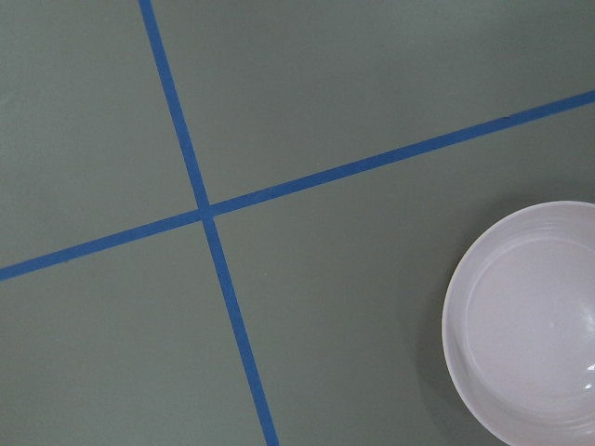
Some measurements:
Q1. What's the camera's distance to point (50, 198)?
1) 9.0 cm 2) 36.2 cm 3) 18.1 cm 4) 4.5 cm
A1. 2

Q2. Quick check: how far is point (50, 198) from point (399, 35)?
1) 32.6 cm 2) 45.7 cm
A2. 1

Q3. Tell me how far into the scene point (350, 96) sits, measured from the camera.
1) 36.7 cm 2) 11.8 cm 3) 64.8 cm 4) 20.8 cm
A3. 1

Q4. I need the actual distance from point (493, 29) to point (79, 387), not the on-screen one.
1) 170.4 cm 2) 46.1 cm 3) 88.7 cm 4) 24.0 cm
A4. 2

Q5. Would point (399, 35) be more than 24 cm from the camera in this shot?
1) No 2) Yes
A5. 2

Q6. Tell me the distance between point (151, 137) and point (396, 128).
1) 20.8 cm 2) 3.9 cm 3) 11.9 cm 4) 6.8 cm
A6. 1

